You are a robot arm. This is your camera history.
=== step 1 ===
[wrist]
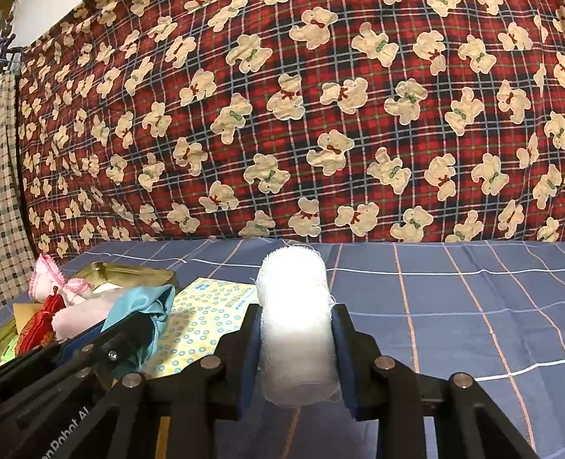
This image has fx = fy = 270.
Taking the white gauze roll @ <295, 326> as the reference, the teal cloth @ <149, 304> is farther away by 3.5cm.
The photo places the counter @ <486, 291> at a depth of 24.9cm.
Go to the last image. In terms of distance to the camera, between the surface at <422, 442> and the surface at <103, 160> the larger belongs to the surface at <103, 160>.
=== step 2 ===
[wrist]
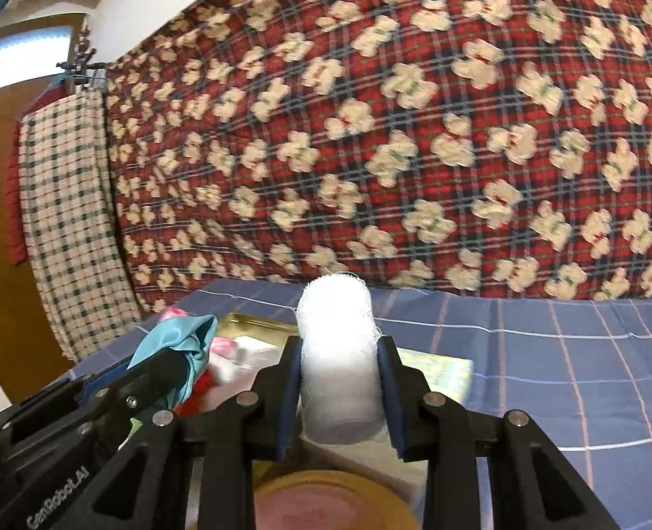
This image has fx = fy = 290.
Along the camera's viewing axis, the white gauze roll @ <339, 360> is 10.1cm out.
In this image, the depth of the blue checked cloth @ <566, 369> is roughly 21.7cm.
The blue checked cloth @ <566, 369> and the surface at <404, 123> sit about 38.1cm from each other.
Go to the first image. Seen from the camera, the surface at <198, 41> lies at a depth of 36.0cm.
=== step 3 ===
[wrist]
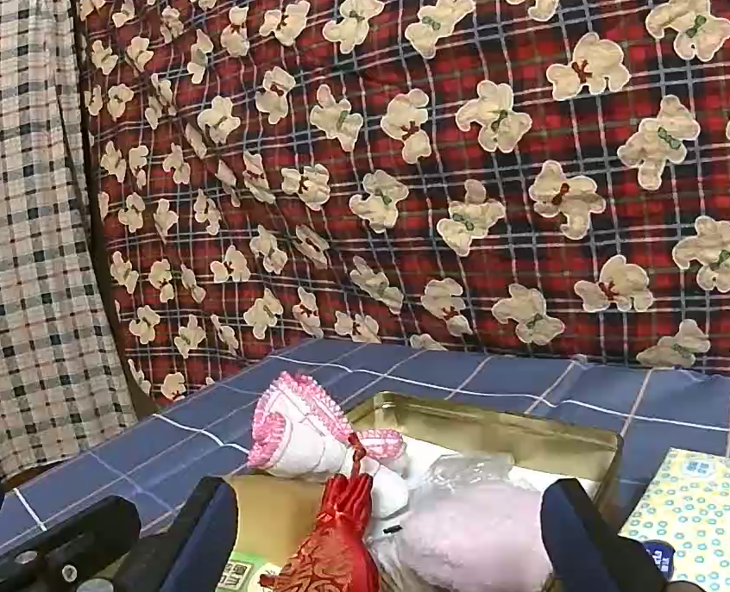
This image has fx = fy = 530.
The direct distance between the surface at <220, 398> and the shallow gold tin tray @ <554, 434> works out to 37.8cm.
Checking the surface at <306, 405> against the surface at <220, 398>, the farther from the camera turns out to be the surface at <220, 398>.
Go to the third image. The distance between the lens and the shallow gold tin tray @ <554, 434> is 31.8cm.
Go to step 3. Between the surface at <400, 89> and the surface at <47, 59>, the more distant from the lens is the surface at <47, 59>.
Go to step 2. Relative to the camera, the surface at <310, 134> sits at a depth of 42.4cm.
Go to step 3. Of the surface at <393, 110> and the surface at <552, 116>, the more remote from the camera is the surface at <393, 110>.
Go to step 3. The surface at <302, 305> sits 74.9cm from the camera.
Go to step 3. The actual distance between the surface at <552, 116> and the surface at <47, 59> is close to 92.3cm.
